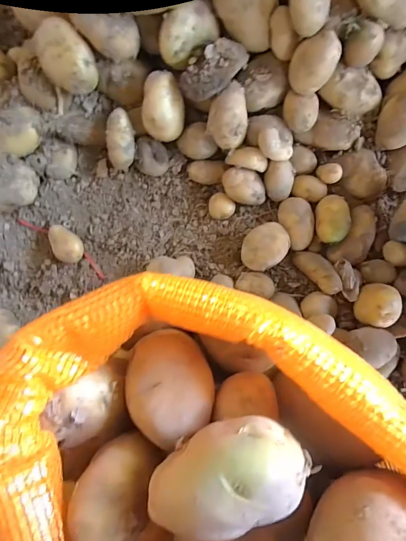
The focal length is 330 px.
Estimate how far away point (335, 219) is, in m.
0.46
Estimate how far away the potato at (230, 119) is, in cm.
46.6
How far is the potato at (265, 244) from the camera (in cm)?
47.2
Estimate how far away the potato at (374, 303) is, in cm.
43.7
